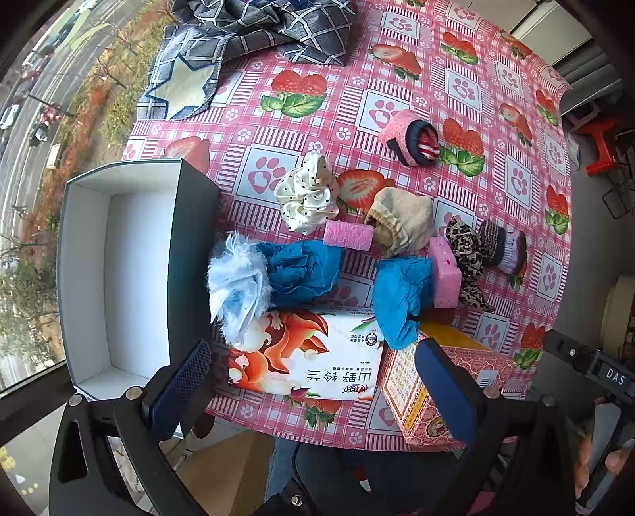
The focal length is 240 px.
Q: Is it the case that the spot at x=491, y=142 lies farther from the camera than the spot at x=200, y=441?
A: No
Q: What's the depth of the spot at x=298, y=121 in this frame in m?
A: 0.265 m
Q: Guess how far the spot at x=257, y=113 is from the lens. In m, please.
A: 0.264 m
Q: How far is the spot at x=310, y=130 from where the picture was taken in m?
A: 0.266 m
